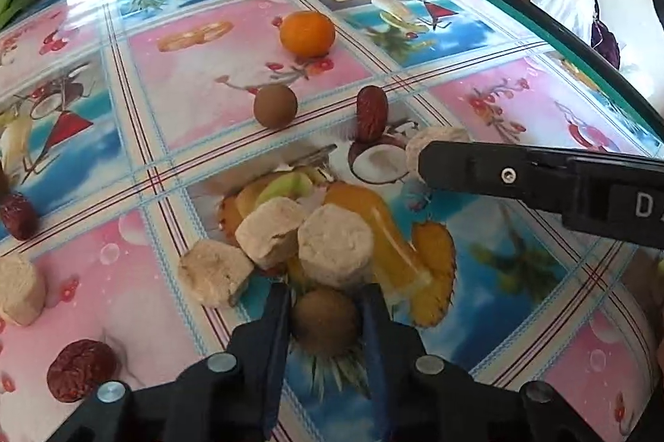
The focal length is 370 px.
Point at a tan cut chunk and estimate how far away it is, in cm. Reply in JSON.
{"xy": [265, 235], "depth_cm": 11.9}
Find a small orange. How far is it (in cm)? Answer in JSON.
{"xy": [308, 34], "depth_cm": 19.2}
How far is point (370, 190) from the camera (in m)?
0.158
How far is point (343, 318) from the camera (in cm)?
10.8
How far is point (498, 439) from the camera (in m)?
0.061
